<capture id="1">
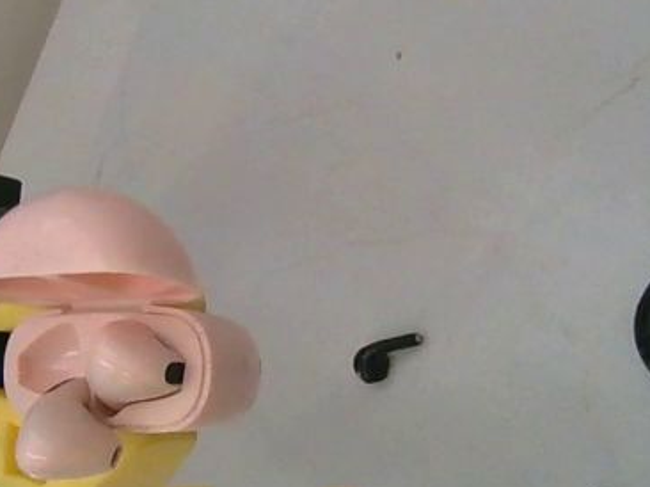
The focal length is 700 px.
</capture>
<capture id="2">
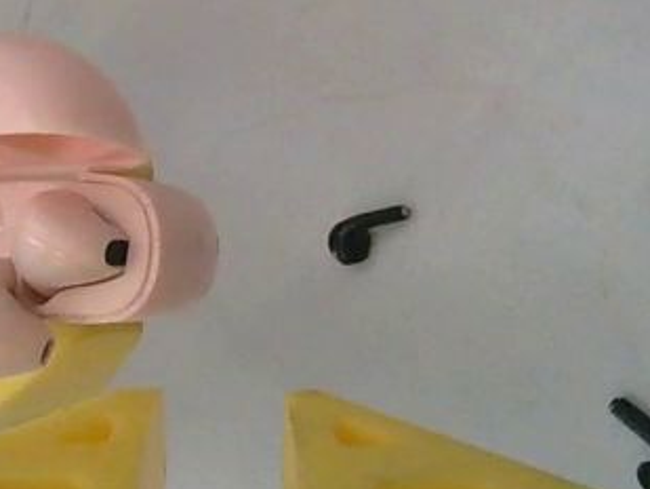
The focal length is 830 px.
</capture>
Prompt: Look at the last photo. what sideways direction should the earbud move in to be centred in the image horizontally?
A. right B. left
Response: A.

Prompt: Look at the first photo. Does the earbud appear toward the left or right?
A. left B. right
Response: A.

